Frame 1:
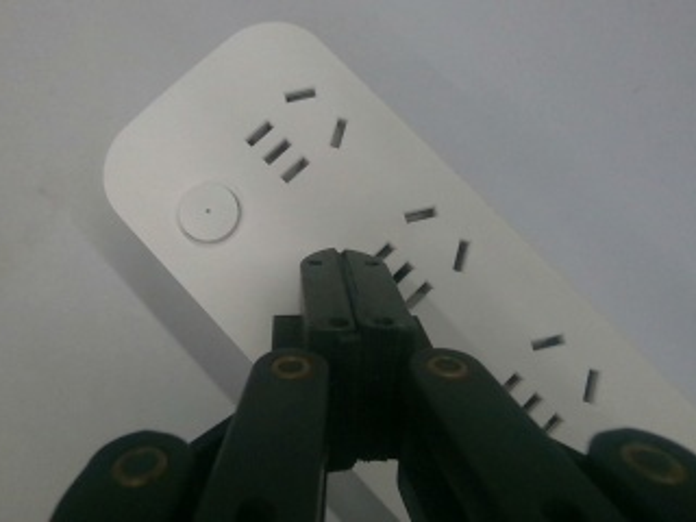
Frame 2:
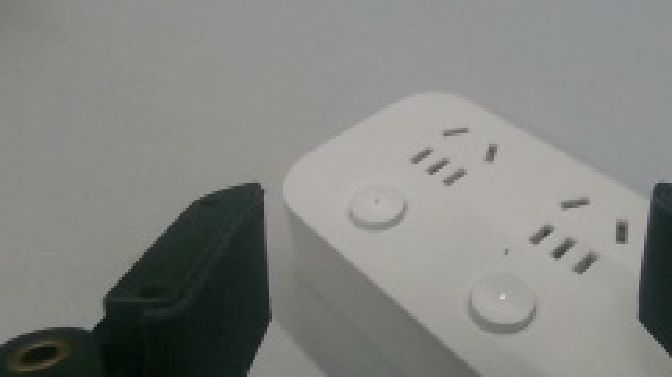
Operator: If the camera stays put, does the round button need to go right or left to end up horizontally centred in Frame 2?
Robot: Left.
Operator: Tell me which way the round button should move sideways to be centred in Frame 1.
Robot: Right.
